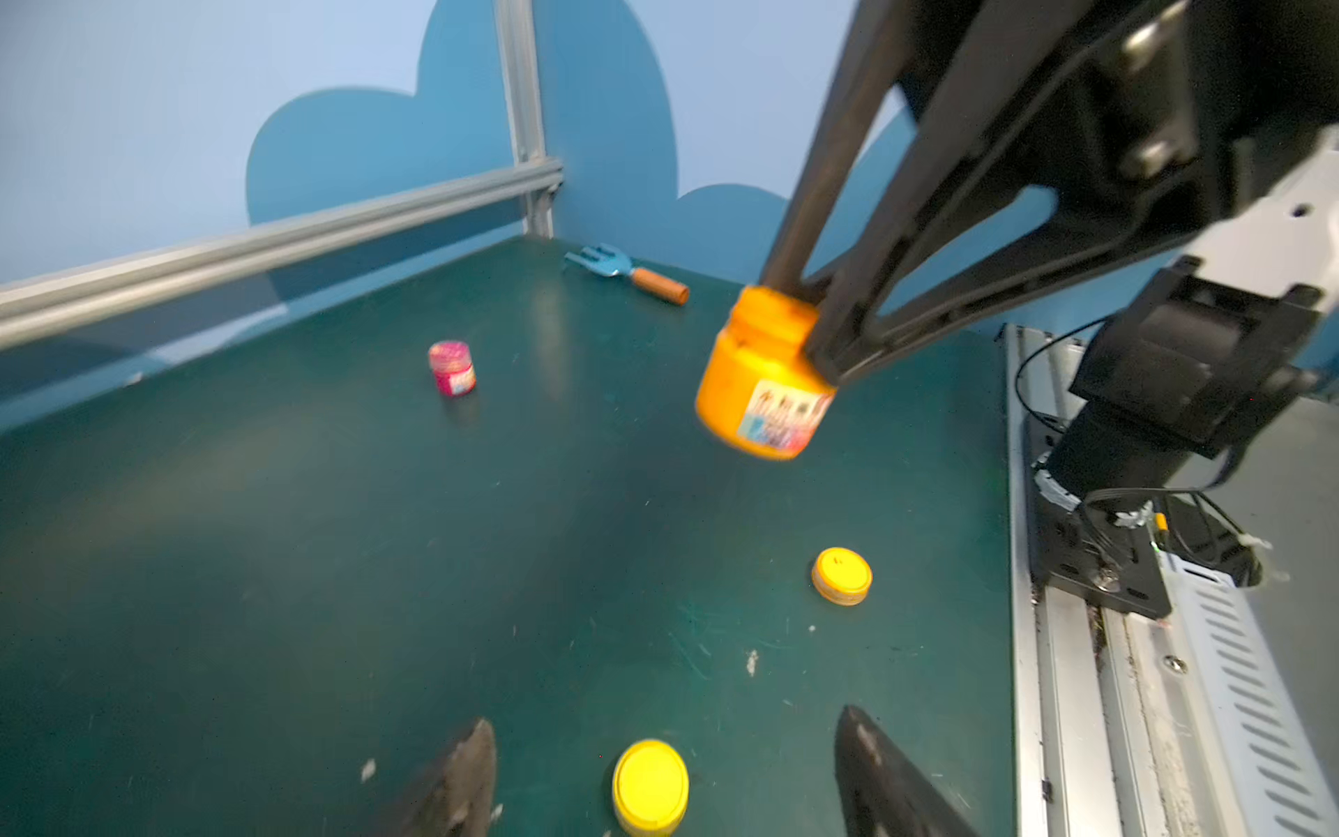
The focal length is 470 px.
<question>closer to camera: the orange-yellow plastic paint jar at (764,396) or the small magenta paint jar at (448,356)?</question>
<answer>orange-yellow plastic paint jar</answer>
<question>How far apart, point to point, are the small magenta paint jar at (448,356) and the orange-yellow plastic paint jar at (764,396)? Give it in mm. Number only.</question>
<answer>352</answer>
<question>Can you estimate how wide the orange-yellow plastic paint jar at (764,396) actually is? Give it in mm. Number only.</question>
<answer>33</answer>
